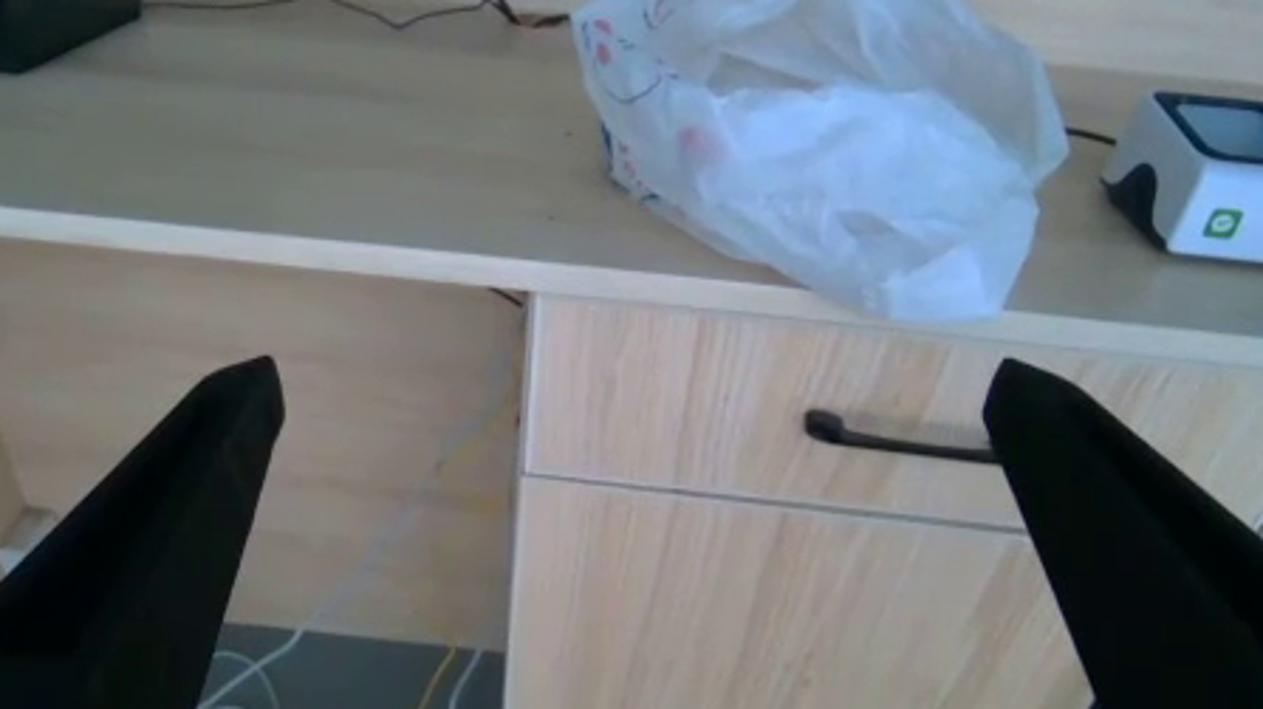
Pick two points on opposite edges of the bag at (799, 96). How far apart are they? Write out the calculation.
Physical size: about 25.7 cm
Opposite edges: (584, 6), (1032, 194)
Size in the image = sqrt((1032 - 584)^2 + (194 - 6)^2) = 486 px
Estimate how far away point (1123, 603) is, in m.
0.100
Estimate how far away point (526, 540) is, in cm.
60.1
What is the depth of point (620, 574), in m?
0.615
